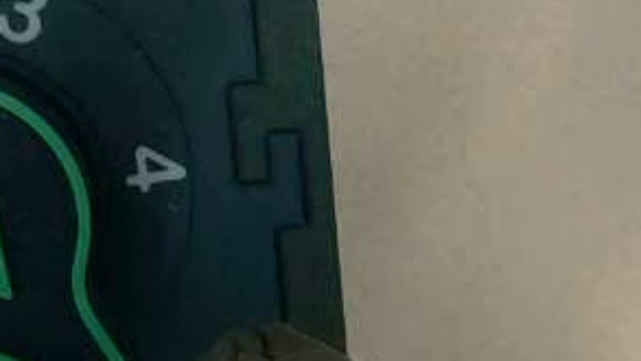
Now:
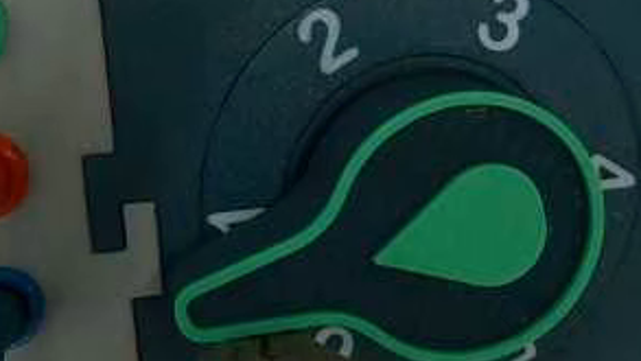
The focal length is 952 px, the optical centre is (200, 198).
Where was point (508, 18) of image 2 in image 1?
[27, 9]
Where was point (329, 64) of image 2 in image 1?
out of view
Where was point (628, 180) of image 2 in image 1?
[179, 172]
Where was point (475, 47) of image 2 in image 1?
out of view
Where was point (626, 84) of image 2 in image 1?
[163, 73]
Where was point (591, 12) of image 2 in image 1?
out of view
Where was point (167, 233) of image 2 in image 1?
out of view
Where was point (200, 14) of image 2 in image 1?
out of view
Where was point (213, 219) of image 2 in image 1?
out of view
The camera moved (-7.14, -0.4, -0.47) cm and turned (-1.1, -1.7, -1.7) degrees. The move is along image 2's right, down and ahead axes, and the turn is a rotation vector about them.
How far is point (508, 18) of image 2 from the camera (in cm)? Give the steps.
Match in image 1: (27, 9)
Lens distortion: small
With the camera's turn undone = (27, 9) rotated by (1.1, 1.7, 1.7) degrees = (61, -14)
Parallax in x = 61 - 508 = -447 px
Pixels from centre = 61 - 200 = -139 px
Depth = (focal length * move right - pixels from centre * move ahead) / parallax = (952 * (-7.14) - (-139) * (-0.47)) / (-447) = (-6797.28 - 65.33) / (-447) = -6862.61 / (-447) = 15.4 cm
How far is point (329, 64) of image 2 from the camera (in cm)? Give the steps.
Match in image 1: out of view, so can't triangulate
Depth by eye ~ 15.4 cm
